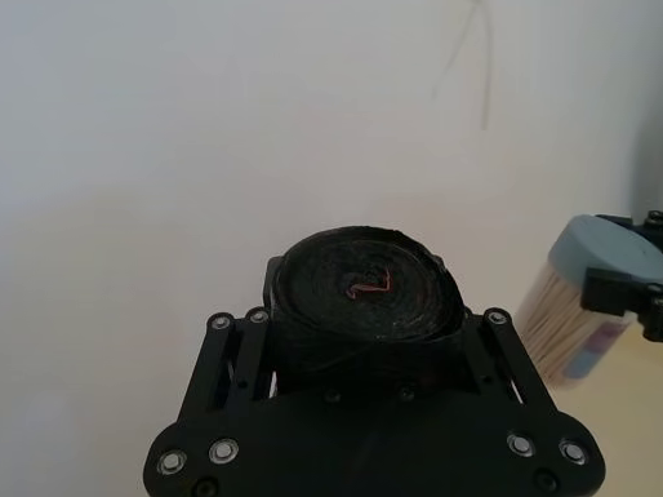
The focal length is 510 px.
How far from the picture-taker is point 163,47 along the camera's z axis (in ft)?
0.961

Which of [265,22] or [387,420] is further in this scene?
[265,22]

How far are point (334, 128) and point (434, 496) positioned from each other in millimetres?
330

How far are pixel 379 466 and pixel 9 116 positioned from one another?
0.247 metres

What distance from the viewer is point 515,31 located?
538 mm

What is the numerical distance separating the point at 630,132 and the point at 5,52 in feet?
2.946

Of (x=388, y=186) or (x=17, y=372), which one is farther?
(x=388, y=186)

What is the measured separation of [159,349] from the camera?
308 millimetres

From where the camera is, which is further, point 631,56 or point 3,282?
point 631,56

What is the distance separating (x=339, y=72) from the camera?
387 millimetres

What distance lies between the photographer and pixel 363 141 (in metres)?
0.419

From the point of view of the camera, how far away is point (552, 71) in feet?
2.013

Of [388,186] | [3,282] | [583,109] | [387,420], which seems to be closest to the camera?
[387,420]

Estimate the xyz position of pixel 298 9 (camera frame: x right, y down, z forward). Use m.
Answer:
(-0.023, -0.167, 0.347)

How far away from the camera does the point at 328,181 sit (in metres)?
0.399

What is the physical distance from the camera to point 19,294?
9.93 inches

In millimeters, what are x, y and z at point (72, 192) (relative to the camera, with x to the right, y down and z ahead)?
(-136, -29, 267)

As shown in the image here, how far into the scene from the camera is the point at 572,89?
65.9 cm

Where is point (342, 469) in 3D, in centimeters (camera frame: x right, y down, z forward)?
(0.2, 4.3, 10.2)

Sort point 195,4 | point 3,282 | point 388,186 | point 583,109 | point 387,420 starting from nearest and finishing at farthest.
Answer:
point 387,420 < point 3,282 < point 195,4 < point 388,186 < point 583,109

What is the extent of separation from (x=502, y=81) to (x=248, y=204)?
34.7 centimetres

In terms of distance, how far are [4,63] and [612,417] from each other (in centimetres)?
64.2

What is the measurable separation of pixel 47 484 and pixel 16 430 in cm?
3.7
